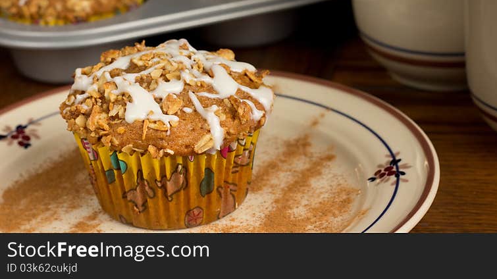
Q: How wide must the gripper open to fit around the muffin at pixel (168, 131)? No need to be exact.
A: 70 mm
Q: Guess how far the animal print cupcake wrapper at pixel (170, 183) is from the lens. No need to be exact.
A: 499 mm
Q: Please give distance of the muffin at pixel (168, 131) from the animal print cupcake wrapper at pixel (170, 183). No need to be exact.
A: 27 mm
